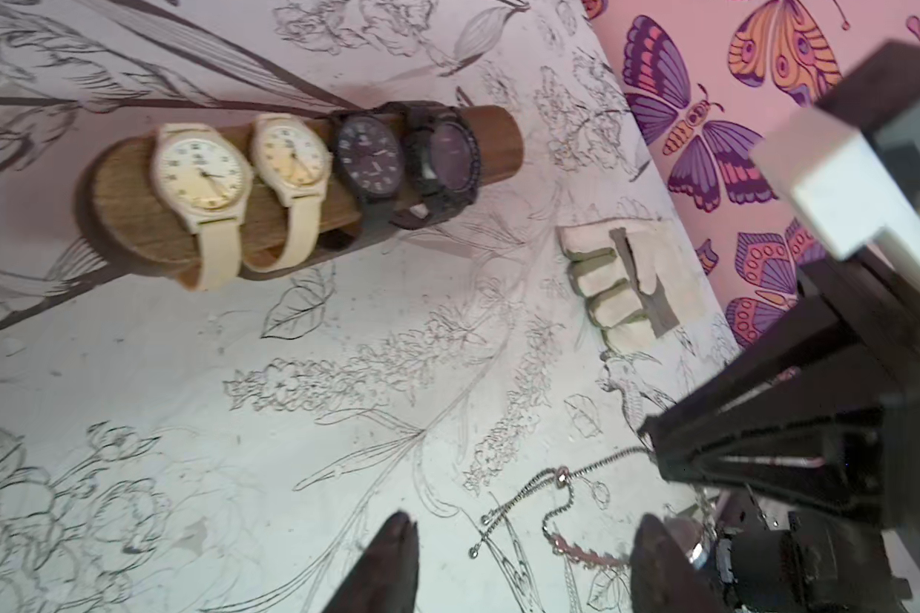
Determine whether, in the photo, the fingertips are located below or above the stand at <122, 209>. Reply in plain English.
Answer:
The fingertips appear below the stand at <122, 209> in the photo.
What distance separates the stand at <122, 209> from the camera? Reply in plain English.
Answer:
Roughly 173 mm from the viewpoint.
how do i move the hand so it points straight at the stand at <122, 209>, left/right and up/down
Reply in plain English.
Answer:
141 mm to the left and 24 mm up should do it.
